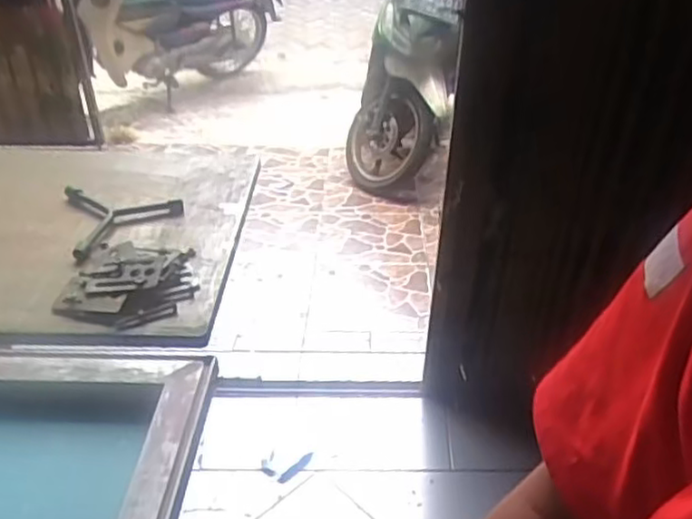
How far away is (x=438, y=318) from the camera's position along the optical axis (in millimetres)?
1711

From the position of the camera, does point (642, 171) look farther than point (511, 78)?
Yes

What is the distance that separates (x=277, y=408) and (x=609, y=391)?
158.2 centimetres

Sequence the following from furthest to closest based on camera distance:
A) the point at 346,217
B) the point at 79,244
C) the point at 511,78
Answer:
the point at 346,217 → the point at 511,78 → the point at 79,244

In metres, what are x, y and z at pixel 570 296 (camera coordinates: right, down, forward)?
(0.591, 0.097, 1.787)

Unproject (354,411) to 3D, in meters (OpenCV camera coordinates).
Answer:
(0.023, 0.408, 1.856)

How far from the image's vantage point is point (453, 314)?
172.0 centimetres

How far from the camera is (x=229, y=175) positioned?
1.002m

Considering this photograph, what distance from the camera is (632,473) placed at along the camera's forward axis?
28.8 cm

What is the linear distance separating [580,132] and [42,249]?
3.477ft

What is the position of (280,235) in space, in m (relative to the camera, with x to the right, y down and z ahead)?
(-0.253, -0.093, 2.701)

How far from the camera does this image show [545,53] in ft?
4.076

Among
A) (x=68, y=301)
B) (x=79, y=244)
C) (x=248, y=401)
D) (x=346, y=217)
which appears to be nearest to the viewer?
(x=68, y=301)

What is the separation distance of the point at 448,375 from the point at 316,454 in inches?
15.90

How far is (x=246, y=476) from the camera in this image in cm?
167.5

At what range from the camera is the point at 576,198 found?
154.5 cm

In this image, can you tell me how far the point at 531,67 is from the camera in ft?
4.104

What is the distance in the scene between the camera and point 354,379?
194.0 cm

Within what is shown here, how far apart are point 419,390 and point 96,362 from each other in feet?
4.407

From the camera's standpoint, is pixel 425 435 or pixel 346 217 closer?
pixel 425 435

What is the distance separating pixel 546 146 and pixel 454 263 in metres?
0.344

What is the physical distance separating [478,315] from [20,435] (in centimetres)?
128.9

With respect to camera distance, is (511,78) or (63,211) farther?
(511,78)
